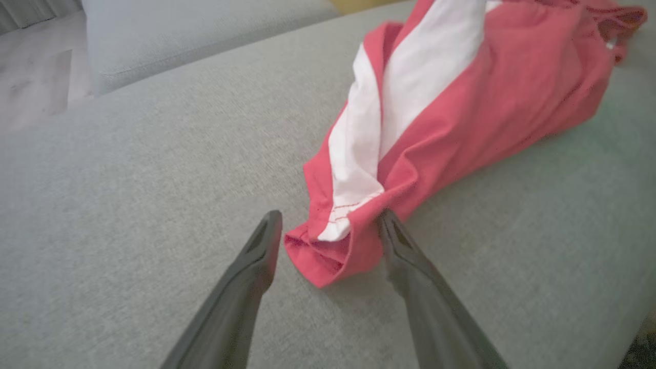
In this image, the spot at (x=268, y=205) is behind the spot at (x=374, y=303) by roughly 31 mm.
The actual distance between the spot at (x=73, y=295) and the spot at (x=247, y=207) is close to 102 mm.
distance from the spot at (x=103, y=135) to the spot at (x=58, y=135) is roughly 61 mm
The camera sees the spot at (x=130, y=183) at a depth of 172 mm.
The depth of the spot at (x=247, y=207) is 155 mm.
From where the picture was taken, the spot at (x=103, y=135) is about 214 mm away.
